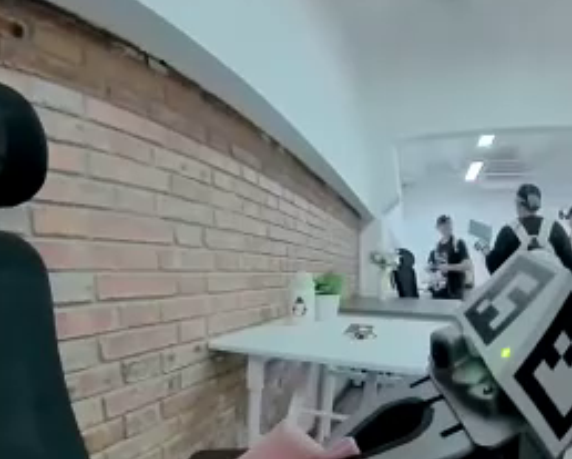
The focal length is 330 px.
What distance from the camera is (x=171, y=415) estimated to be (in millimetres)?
684

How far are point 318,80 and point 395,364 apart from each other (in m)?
1.582

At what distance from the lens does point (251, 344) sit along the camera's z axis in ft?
2.817

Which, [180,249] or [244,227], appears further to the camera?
[244,227]

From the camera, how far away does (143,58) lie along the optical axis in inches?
31.67

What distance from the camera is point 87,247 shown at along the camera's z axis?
535 mm

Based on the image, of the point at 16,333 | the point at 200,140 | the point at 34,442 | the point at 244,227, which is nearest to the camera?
the point at 34,442

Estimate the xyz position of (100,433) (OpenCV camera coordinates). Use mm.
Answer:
(-319, 381, 476)

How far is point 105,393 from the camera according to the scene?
1.667 ft

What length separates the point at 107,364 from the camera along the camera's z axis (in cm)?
52.6

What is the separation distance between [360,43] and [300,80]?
2556mm

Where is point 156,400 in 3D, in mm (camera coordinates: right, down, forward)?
(-265, 378, 640)

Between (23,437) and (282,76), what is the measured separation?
1401 mm

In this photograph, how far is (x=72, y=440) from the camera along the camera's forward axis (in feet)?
1.034

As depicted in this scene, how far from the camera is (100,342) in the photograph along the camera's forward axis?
523 mm

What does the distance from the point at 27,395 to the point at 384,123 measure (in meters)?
3.836

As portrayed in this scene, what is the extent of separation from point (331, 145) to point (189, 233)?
1282mm

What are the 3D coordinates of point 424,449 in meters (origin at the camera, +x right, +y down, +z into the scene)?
(0.086, 0.111, 0.171)

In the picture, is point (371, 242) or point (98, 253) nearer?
point (98, 253)

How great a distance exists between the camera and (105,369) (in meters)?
0.520

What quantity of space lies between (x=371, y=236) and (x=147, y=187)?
3014mm

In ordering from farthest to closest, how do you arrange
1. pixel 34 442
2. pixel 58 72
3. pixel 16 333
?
pixel 58 72 > pixel 16 333 > pixel 34 442
